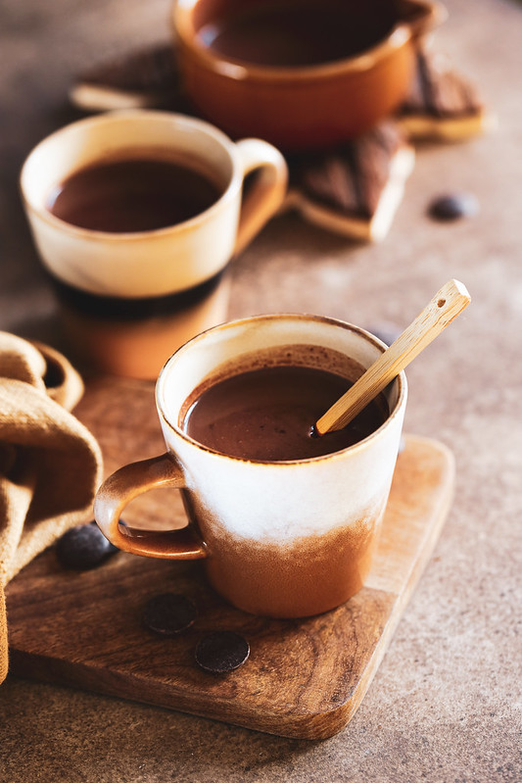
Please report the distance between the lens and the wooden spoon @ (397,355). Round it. That's 43 cm.
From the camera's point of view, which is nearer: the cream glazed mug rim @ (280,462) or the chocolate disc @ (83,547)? The cream glazed mug rim is in front.
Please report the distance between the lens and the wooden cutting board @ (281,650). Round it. Somewhere near 46 cm.
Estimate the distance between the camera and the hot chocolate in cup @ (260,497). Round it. Roughly 43 cm from the viewpoint.
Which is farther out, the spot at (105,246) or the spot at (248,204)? The spot at (248,204), I'd say.
